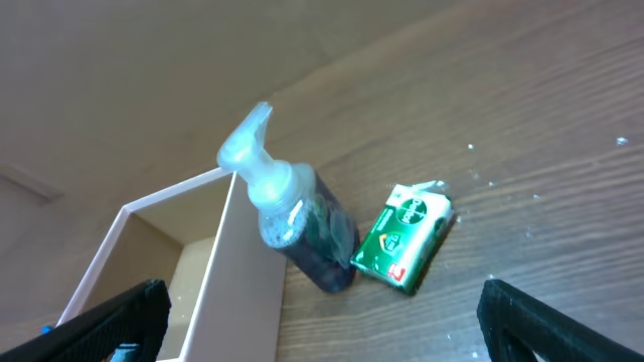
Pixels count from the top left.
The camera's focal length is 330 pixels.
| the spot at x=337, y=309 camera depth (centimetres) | 29 |
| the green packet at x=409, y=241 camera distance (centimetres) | 27 |
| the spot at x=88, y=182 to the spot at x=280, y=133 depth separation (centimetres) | 31 |
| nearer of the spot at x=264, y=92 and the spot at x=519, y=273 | spot at x=519, y=273 |
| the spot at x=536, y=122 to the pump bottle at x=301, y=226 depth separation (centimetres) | 7 |
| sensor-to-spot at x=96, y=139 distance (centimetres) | 75 |
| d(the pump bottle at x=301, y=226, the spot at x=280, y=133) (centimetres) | 31 |
